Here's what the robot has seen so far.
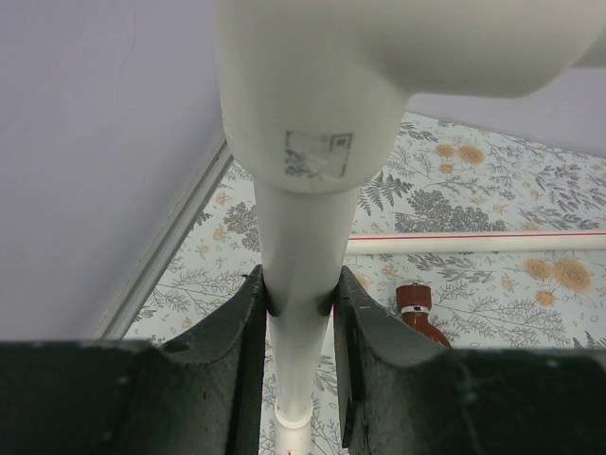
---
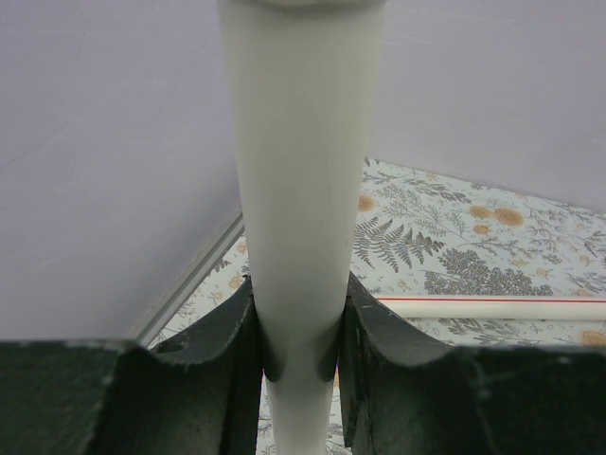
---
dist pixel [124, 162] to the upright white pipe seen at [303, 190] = 0.364 m
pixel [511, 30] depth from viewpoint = 0.455 m
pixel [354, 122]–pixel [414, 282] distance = 0.411 m
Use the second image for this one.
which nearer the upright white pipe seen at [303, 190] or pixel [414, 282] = the upright white pipe seen at [303, 190]
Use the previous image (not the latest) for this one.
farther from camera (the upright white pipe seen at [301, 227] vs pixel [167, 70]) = pixel [167, 70]
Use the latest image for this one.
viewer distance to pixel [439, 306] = 0.415 m
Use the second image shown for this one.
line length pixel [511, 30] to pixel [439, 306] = 0.351 m
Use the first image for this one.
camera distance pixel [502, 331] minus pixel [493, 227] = -0.081 m
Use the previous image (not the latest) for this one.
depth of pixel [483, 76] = 0.058 m
